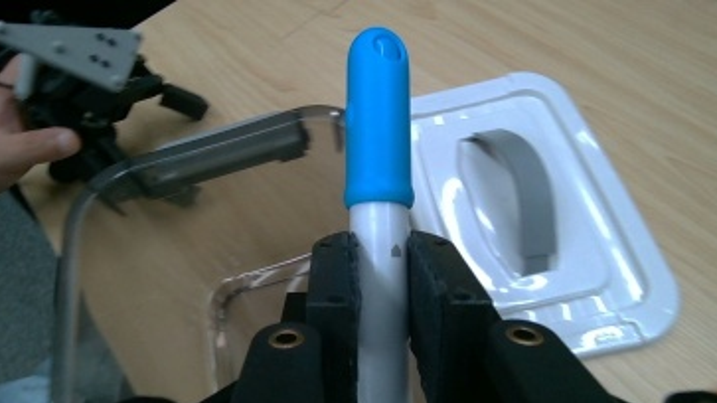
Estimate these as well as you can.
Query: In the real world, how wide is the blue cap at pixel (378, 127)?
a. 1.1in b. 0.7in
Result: b
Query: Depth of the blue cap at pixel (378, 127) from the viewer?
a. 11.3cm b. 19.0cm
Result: a
